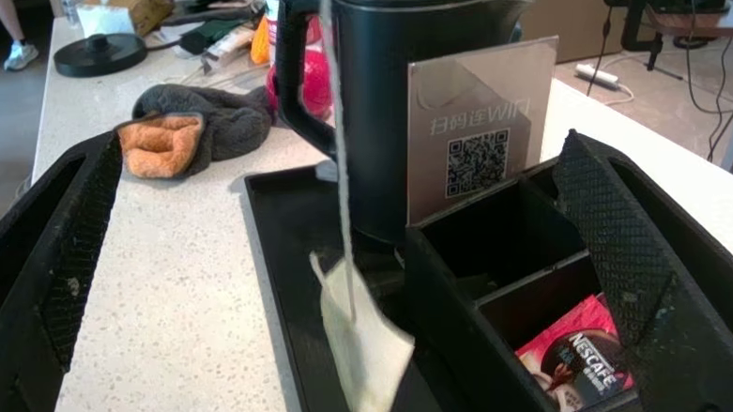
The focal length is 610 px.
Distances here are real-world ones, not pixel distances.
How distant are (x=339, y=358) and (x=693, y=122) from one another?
90.18 inches

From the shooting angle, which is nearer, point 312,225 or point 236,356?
point 236,356

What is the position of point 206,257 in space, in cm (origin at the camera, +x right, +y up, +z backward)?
(-13.0, -4.2, -47.9)

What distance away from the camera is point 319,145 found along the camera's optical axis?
1.706 ft

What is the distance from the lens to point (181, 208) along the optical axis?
1.759 feet

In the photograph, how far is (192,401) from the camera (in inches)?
14.34

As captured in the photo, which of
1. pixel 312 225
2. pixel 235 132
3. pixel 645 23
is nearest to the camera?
pixel 312 225

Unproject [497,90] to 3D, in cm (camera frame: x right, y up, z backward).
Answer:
(8.3, 7.4, -39.9)

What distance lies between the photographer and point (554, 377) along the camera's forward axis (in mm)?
330

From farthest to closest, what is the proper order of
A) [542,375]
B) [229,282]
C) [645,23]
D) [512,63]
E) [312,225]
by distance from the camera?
1. [645,23]
2. [312,225]
3. [229,282]
4. [512,63]
5. [542,375]

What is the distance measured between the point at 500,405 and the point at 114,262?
31.7 cm

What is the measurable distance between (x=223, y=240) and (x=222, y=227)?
1.9 centimetres

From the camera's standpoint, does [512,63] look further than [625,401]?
Yes

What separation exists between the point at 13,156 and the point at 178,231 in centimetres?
230.4

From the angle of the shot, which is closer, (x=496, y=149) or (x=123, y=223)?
(x=496, y=149)

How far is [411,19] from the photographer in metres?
0.382

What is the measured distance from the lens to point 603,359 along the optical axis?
1.052 ft

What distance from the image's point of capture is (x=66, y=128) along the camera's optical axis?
0.683 meters

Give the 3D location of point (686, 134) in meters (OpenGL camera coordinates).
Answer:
(1.108, 0.252, -2.238)

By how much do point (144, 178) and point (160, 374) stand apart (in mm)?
256

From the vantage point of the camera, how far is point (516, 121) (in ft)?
1.373

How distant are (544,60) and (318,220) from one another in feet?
0.724

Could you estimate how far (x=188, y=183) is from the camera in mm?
575
